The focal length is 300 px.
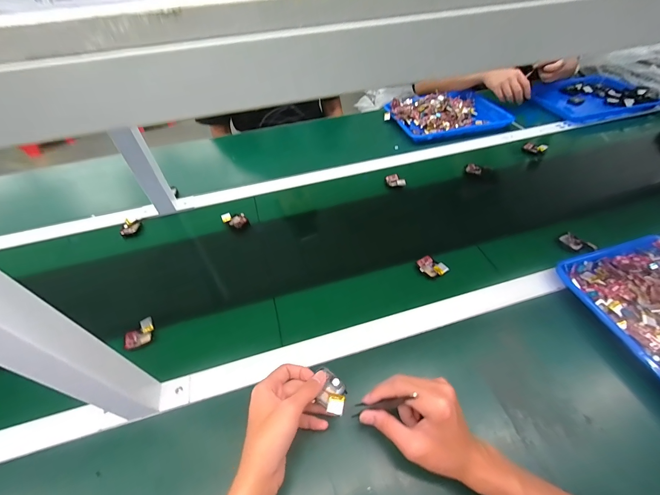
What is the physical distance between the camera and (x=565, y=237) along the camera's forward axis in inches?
22.68

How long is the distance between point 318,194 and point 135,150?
711mm

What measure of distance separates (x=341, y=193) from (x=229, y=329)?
2.496 ft

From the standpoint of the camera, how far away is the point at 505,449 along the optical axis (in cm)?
36.9

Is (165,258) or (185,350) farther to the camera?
(165,258)

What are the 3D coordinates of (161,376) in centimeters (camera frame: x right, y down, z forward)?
(-28.8, 22.1, 50.7)

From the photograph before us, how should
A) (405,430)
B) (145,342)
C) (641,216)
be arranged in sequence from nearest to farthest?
(405,430) < (145,342) < (641,216)

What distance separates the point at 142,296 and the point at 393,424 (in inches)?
28.77

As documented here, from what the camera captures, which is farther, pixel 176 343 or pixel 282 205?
pixel 282 205

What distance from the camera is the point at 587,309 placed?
466 mm

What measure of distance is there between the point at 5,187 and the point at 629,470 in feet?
4.567

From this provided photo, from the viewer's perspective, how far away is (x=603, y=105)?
943mm

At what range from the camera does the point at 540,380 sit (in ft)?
1.401

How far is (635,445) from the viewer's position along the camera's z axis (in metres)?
0.370

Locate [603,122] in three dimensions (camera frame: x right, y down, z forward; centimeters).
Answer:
(83.2, -38.1, 90.4)

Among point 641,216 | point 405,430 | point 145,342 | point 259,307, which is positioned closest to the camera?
point 405,430

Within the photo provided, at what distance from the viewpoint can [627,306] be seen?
45.1cm

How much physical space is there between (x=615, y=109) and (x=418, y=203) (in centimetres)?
62.8

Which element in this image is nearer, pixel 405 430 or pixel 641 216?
pixel 405 430

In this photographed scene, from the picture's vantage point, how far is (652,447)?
36.9 cm

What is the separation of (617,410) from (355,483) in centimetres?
36.2

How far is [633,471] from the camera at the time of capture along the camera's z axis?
351 millimetres

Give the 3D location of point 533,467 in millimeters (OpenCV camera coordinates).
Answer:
(244, 263, 356)
